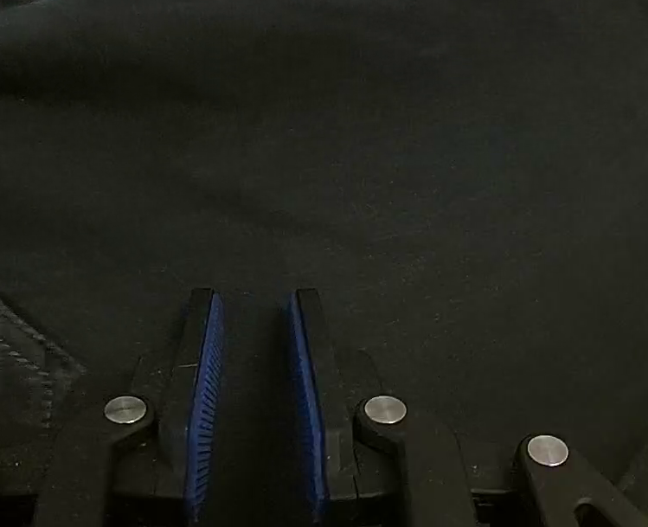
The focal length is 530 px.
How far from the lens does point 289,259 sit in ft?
0.438

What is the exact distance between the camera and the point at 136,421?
75 millimetres

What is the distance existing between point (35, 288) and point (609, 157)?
0.195 m

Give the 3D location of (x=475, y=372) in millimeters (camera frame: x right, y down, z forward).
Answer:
(42, 31, 140)

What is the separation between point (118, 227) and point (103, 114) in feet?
0.105

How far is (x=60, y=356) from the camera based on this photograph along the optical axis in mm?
110

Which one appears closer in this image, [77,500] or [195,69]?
[77,500]

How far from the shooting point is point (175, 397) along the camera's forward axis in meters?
0.083

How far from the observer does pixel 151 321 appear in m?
0.119

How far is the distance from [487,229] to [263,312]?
7.1cm

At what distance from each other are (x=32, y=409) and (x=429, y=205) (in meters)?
0.117

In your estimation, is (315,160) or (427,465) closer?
(427,465)

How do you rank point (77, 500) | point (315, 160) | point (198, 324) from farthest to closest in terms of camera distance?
point (315, 160)
point (198, 324)
point (77, 500)

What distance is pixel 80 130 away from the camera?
0.409ft

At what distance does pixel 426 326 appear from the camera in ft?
0.455

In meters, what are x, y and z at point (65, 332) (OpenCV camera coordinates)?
(-0.059, 0.018, 0.112)

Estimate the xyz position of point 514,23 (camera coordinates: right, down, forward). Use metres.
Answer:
(0.077, -0.089, 0.181)

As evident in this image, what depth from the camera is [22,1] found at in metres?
0.128

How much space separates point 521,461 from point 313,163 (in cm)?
9.5

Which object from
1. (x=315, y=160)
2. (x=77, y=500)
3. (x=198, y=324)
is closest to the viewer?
(x=77, y=500)

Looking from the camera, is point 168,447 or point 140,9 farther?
point 140,9

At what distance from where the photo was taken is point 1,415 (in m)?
0.103

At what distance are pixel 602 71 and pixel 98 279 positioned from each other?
205 millimetres
